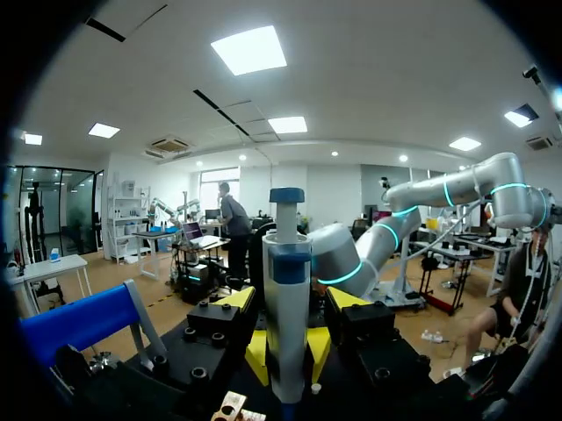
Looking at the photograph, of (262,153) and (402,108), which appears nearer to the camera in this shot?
(402,108)

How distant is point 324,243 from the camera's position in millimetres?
339

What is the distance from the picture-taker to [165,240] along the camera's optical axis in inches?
165.36

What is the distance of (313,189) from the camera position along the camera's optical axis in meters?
5.219

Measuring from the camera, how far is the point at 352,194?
16.754 ft

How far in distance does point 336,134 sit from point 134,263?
5023 mm

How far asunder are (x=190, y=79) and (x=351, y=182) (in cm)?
471.9

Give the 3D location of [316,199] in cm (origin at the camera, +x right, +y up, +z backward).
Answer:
(75.1, 56.6, -520.5)

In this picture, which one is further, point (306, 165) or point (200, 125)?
point (306, 165)

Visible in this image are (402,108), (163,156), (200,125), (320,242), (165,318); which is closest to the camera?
(320,242)

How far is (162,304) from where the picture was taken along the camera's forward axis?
1.715m

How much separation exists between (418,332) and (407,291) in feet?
2.594

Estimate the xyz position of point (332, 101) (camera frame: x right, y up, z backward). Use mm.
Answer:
(584, 1632, -2147)

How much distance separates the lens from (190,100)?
6.070ft

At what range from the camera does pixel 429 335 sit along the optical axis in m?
1.115

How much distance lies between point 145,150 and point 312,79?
13.095 feet

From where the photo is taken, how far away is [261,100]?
7.011 feet
